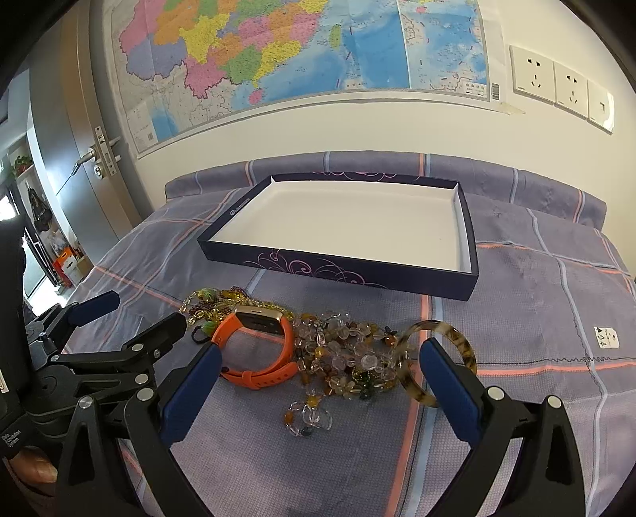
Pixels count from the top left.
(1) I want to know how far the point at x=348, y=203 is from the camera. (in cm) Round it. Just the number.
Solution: 32
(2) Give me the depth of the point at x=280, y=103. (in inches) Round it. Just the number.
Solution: 14
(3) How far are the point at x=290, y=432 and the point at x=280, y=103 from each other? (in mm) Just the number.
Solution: 475
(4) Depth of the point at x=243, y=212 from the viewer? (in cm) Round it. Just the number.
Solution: 33
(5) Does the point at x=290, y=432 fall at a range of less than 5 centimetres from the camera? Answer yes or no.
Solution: No
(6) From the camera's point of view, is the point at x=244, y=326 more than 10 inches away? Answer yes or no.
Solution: No
